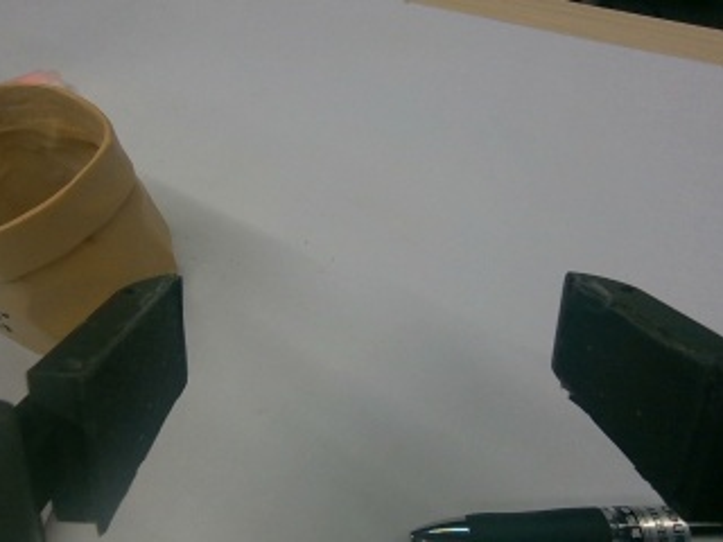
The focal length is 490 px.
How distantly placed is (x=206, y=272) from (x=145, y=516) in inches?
3.81

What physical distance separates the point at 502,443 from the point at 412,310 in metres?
0.058

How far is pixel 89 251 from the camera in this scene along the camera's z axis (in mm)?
145

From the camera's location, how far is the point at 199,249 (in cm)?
21.6

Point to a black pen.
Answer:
(572,527)

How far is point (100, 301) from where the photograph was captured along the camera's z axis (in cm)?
15.8

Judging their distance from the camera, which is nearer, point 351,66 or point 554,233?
point 554,233

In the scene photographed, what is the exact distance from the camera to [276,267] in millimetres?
209

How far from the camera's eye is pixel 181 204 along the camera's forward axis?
0.234 metres

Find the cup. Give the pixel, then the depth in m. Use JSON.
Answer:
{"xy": [16, 226], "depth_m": 0.123}

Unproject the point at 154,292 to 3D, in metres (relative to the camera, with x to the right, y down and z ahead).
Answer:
(-0.037, 0.004, 0.086)

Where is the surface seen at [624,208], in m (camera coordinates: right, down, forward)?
(0.117, -0.028, 0.227)

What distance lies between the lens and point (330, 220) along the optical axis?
0.225 m

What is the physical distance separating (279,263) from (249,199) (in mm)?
44

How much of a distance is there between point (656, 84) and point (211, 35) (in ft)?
0.924

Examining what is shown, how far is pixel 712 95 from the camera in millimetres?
277

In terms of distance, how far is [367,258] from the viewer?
0.211 metres

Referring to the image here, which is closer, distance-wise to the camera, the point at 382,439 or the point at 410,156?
the point at 382,439

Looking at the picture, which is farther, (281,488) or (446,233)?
(446,233)
